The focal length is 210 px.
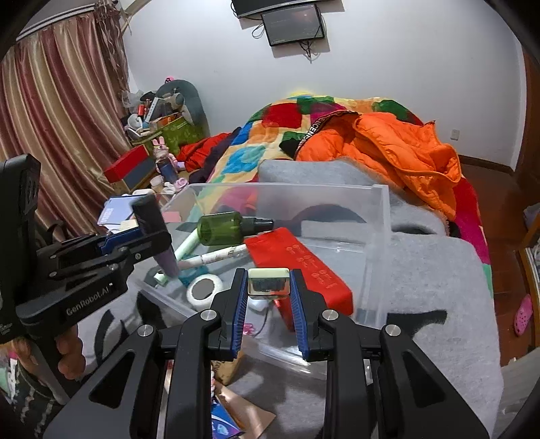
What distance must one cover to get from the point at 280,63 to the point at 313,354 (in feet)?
5.630

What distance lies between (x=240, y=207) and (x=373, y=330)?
221 millimetres

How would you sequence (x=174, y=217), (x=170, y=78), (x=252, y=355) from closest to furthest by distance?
(x=252, y=355) → (x=174, y=217) → (x=170, y=78)

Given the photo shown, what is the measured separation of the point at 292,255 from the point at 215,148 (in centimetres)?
87.2

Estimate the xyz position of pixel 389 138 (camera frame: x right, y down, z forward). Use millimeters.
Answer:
(230, -160, 315)

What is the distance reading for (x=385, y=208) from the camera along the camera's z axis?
0.147 meters

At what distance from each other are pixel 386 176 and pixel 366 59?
1.362 metres

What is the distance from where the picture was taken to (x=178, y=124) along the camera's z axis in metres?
1.501

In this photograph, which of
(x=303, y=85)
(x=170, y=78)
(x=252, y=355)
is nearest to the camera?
(x=252, y=355)

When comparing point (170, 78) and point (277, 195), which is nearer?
point (277, 195)

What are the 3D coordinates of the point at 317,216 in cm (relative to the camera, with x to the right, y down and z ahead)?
(5.6, -0.8, 22.5)

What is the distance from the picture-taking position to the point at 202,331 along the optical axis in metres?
0.068

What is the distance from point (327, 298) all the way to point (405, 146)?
341mm

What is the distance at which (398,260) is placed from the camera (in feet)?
0.602

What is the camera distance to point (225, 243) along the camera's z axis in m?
0.261

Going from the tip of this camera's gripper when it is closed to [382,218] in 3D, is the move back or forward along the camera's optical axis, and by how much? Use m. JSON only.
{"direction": "forward", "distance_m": 0.020}

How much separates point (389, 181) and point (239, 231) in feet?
0.900

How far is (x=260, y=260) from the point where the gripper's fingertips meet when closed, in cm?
8.3

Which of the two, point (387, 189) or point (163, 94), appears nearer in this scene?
point (387, 189)

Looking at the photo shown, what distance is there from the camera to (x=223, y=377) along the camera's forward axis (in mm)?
132

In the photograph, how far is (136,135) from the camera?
1.534m

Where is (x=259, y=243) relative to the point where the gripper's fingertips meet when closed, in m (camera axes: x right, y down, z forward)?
(-0.009, -0.015, 0.108)

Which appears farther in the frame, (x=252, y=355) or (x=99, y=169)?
(x=99, y=169)

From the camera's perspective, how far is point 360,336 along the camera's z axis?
6.8 cm

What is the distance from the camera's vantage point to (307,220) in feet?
0.769

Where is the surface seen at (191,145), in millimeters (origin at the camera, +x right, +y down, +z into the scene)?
(-481, -513, 1226)

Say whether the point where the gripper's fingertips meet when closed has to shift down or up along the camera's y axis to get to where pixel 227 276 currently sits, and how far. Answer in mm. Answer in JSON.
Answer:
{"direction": "down", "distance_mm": 24}
